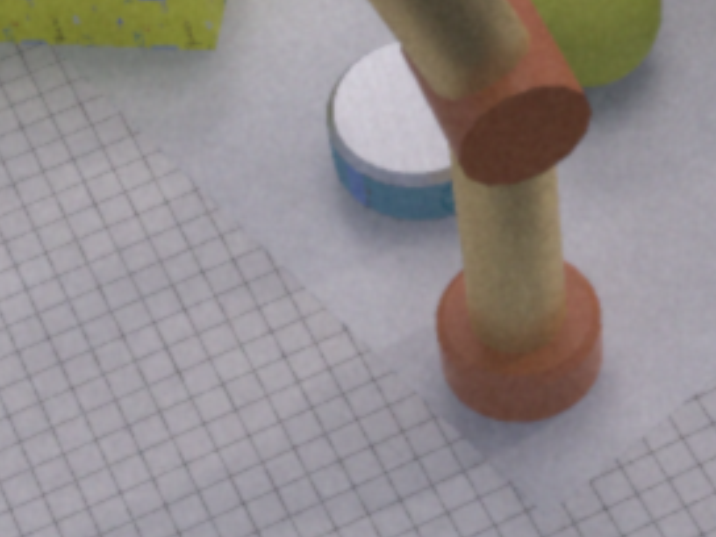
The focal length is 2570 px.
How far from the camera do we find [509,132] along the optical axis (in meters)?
0.933

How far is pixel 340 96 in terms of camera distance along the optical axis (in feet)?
3.799

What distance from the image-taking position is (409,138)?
114.0cm

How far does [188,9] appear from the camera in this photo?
1203mm

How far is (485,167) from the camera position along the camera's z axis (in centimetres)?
94.3
